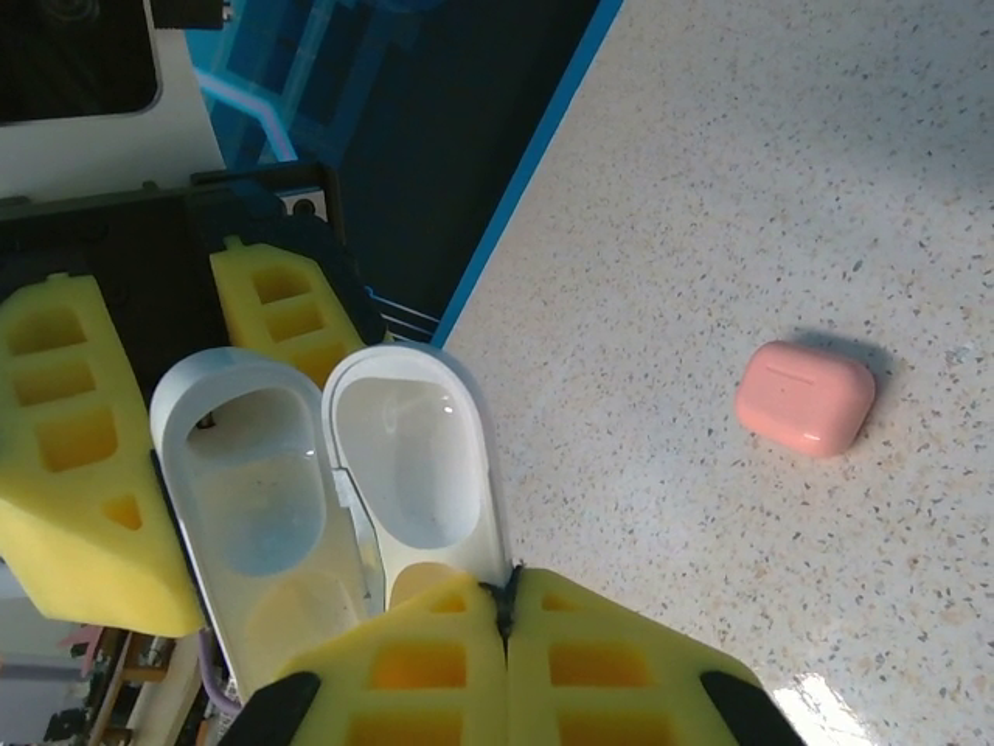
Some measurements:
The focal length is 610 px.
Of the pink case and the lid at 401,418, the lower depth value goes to the lid.
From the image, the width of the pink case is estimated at 5.4 centimetres.
